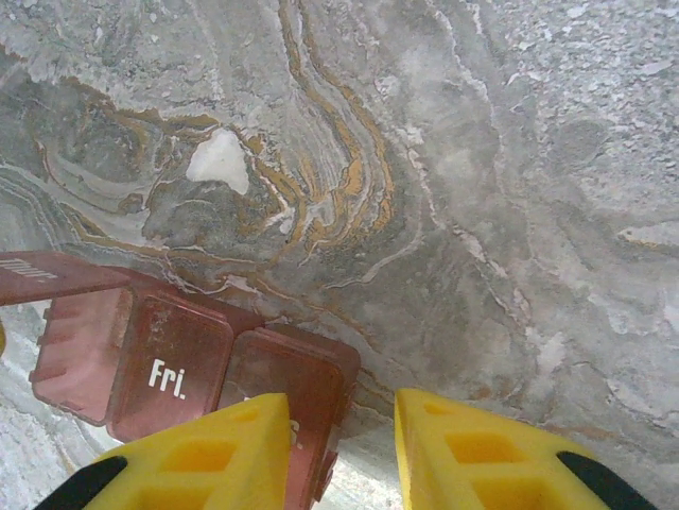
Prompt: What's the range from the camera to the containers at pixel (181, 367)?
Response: 0.100 m.

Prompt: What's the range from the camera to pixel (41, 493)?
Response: 0.138 m.

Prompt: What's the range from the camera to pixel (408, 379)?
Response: 0.109 m.

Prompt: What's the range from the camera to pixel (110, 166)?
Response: 0.135 m.

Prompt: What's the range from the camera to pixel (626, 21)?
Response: 0.099 m.

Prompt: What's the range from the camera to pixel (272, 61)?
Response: 0.121 m.

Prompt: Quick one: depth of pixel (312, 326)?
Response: 0.116 m.

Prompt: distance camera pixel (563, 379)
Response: 0.100 m.

